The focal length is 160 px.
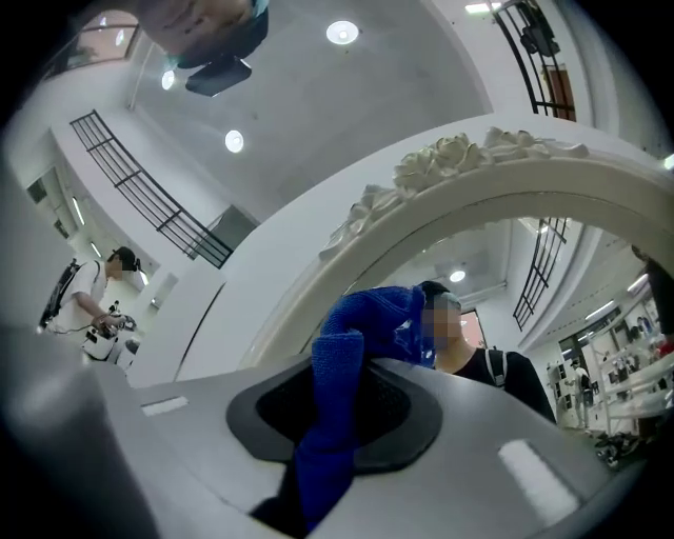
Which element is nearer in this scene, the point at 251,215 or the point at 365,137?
the point at 365,137

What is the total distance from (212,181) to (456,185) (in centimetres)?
515.9

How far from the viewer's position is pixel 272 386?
0.059 metres

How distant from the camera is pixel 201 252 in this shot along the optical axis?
2833 mm

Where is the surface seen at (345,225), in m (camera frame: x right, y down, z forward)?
(0.011, -0.053, 0.168)

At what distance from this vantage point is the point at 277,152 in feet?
9.848

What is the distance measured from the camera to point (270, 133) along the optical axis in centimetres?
263.0

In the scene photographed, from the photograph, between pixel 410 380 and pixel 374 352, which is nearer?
pixel 410 380

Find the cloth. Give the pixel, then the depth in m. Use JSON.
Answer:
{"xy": [339, 388], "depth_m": 0.079}

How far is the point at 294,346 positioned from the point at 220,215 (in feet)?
14.666

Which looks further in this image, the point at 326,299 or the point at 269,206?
the point at 269,206

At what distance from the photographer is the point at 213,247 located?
3.028 metres

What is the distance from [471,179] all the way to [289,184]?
446.6 centimetres

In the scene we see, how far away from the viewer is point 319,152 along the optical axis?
305.8 centimetres

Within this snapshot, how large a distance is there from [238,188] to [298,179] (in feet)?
5.258

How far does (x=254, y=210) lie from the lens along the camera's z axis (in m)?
3.884

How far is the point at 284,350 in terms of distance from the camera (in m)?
0.139

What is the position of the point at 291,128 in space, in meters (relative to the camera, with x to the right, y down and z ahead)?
(-0.932, -3.060, 2.593)
